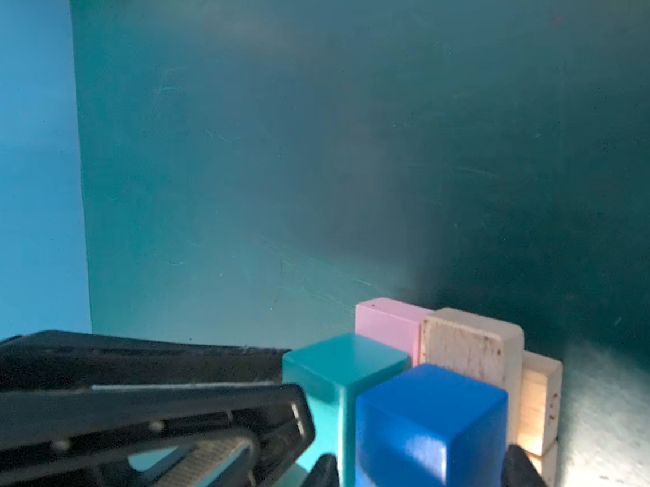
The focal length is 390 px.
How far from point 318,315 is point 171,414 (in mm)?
118

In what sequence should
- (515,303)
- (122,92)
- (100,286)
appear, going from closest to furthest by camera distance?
(515,303), (122,92), (100,286)

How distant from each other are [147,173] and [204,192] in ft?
0.401

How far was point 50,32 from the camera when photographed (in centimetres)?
58.2

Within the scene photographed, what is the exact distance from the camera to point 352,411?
10.4 centimetres

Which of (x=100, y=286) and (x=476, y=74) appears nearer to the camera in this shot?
(x=476, y=74)

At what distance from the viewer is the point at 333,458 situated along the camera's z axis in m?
0.091

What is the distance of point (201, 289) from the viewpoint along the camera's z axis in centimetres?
31.8

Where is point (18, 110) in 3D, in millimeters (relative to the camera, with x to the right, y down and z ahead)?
(-367, -152, 575)

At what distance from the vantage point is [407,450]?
0.085 m

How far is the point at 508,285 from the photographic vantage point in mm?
121

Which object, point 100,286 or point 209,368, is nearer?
point 209,368

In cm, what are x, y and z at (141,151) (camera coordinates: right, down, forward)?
(-16.3, -7.9, 40.5)

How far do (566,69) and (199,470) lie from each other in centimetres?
15.4

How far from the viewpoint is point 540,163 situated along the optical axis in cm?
11.1

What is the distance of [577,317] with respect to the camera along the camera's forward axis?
0.104 m

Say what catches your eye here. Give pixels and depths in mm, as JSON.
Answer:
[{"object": "blue cube", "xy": [421, 447], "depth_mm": 82}, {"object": "teal cube", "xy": [337, 370], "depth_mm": 112}]

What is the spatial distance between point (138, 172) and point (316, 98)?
0.902 ft
